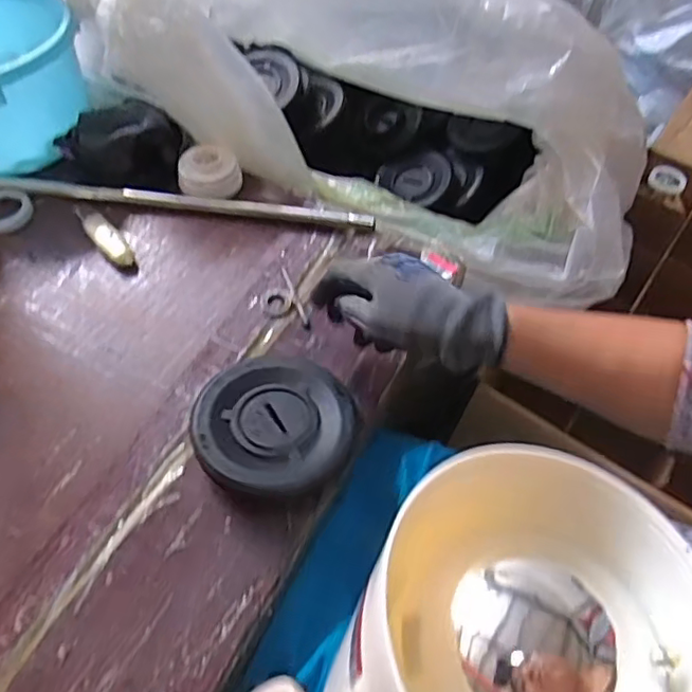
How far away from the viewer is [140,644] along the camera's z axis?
17.32 inches

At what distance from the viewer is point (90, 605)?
450mm

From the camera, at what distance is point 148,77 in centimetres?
63.7

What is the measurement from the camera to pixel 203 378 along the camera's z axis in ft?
1.823

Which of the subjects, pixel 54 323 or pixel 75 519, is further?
pixel 54 323

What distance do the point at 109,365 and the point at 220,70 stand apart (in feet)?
1.084

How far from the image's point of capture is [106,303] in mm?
606

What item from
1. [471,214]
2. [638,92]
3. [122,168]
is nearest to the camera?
[122,168]

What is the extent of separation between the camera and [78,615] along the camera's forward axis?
44.7cm

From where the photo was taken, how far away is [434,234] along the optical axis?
26.93 inches

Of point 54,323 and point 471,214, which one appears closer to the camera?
point 54,323

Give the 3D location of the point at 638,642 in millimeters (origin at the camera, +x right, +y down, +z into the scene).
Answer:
(121, 121, 261)

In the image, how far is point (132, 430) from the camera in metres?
0.530

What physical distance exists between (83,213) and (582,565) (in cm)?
59.0

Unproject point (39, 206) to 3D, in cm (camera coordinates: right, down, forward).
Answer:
(-32.9, -15.2, 67.8)

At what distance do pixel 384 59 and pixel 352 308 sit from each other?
1.272 ft

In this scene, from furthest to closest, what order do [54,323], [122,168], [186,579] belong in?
[122,168], [54,323], [186,579]

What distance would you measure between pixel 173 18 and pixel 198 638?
0.562 metres

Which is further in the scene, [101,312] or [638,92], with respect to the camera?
[638,92]

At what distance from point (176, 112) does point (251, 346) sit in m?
0.281

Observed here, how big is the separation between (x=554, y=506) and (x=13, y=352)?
19.22 inches

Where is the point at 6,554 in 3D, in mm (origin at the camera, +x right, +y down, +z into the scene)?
(-245, 149, 472)

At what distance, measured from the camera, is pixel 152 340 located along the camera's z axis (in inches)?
23.04
